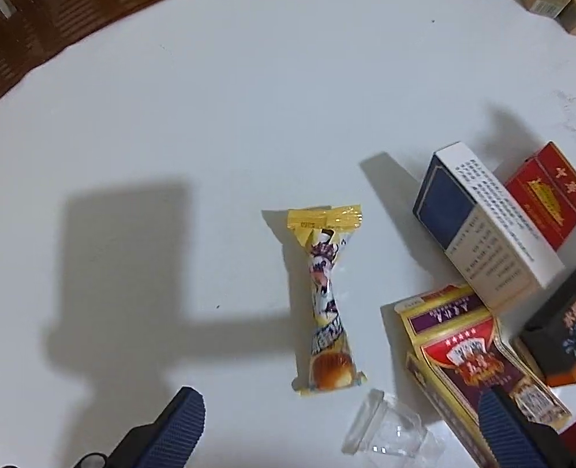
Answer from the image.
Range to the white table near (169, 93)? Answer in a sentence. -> The white table near (169, 93) is at a depth of 24.3 cm.
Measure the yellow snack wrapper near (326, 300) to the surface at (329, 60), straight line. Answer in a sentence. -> Measured in 3D, the distance from the yellow snack wrapper near (326, 300) to the surface at (329, 60) is 17.6 cm.
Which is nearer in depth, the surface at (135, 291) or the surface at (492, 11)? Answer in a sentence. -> Looking at the surface at (135, 291) and the surface at (492, 11), what sits nearer the lens is the surface at (135, 291).
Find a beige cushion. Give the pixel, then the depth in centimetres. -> I don't see any beige cushion in this image.
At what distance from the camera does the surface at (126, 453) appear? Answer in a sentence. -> Relative to the camera, the surface at (126, 453) sits at a depth of 7.0 cm.
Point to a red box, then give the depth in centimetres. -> (548, 194), 18.7 cm
